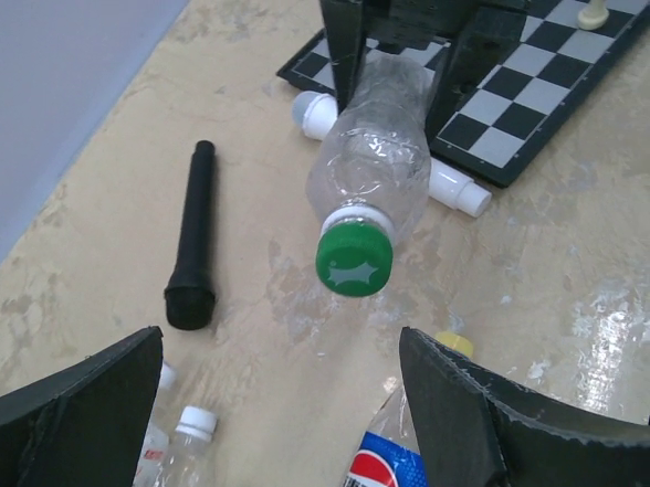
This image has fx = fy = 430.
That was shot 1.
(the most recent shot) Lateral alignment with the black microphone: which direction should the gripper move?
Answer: left
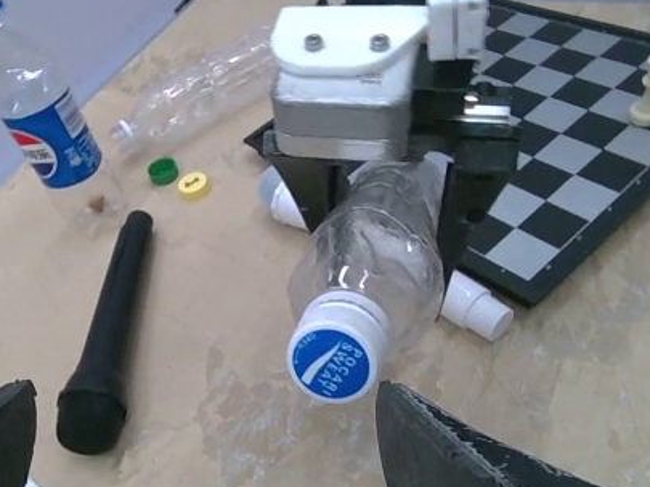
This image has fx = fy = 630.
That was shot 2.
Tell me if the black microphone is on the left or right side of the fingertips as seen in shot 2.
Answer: left
